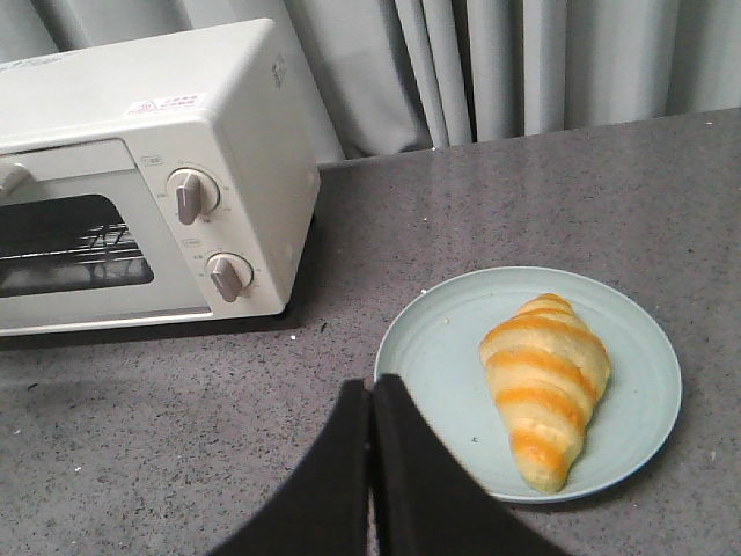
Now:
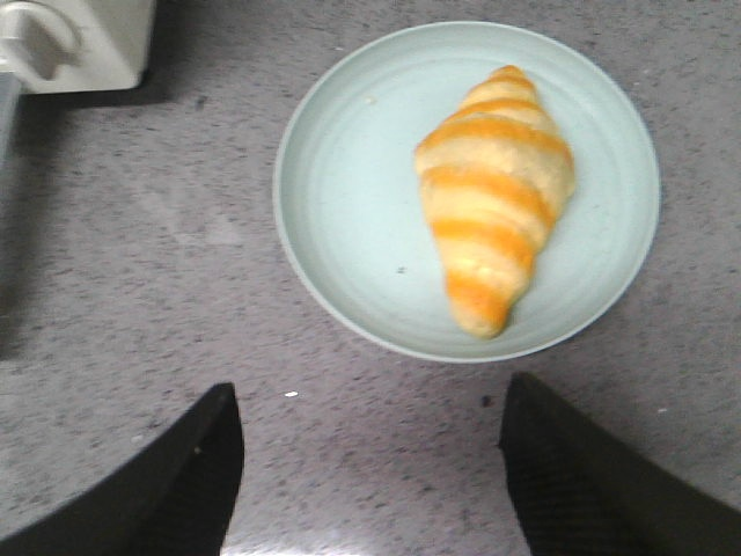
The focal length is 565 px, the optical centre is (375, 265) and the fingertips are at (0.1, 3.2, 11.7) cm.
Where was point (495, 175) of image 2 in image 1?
[540, 353]
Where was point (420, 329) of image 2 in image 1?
[493, 485]
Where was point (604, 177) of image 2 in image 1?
[639, 369]
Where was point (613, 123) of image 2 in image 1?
[638, 329]
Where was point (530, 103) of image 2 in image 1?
[566, 312]
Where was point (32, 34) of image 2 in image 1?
[227, 272]
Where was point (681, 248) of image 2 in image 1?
[719, 424]
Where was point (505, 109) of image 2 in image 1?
[545, 314]
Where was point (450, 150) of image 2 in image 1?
[504, 338]
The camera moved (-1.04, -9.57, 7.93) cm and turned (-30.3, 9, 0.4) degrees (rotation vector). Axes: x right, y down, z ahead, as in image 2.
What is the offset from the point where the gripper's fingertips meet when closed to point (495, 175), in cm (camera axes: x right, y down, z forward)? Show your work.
Match in image 1: (540, 353)
Lens distortion: small
Without the rotation = (540, 353) rotated by (30.3, -9, -0.4) degrees = (452, 44)
Shift in y = 44 - 175 = -131 px
Pixels from centre = 44 - 265 = -221 px
Depth = (focal length * move down - pixels from centre * move ahead) / shift = (565 * (-9.57) - (-221) * 7.93) / (-131) = (-5407.05 - (-1752.53)) / (-131) = -3654.52 / (-131) = 27.9 cm
Right of the camera = (x - centre x) * depth / focal length = (495 - 375) * 27.9 / 565 = 5.9 cm
Down from the camera = (y - centre y) * depth / focal length = (175 - 265) * 27.9 / 565 = -4.4 cm
From the fingertips = (right, down, depth) - fingertips = (5.9, -4.4, 27.9) - (0.1, 3.2, 11.7) = (5.8, -7.6, 16.2) cm
Between the fingers? no
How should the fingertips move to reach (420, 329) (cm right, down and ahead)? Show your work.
Match in image 1: (493, 485)
Lens distortion: small
Without the rotation = (493, 485) rotated by (30.3, -9, -0.4) degrees = (397, 173)
Shift in y = 173 - 329 = -156 px
Pixels from centre = 173 - 265 = -92 px
Depth = (focal length * move down - pixels from centre * move ahead) / shift = (565 * (-9.57) - (-92) * 7.93) / (-156) = (-5407.05 - (-729.56)) / (-156) = -4677.49 / (-156) = 30.0 cm
Right of the camera = (x - centre x) * depth / focal length = (420 - 375) * 30.0 / 565 = 2.4 cm
Down from the camera = (y - centre y) * depth / focal length = (329 - 265) * 30.0 / 565 = 3.4 cm
From the fingertips = (right, down, depth) - fingertips = (2.4, 3.4, 30.0) - (0.1, 3.2, 11.7) = (2.3, 0.2, 18.3) cm
Between the fingers? no
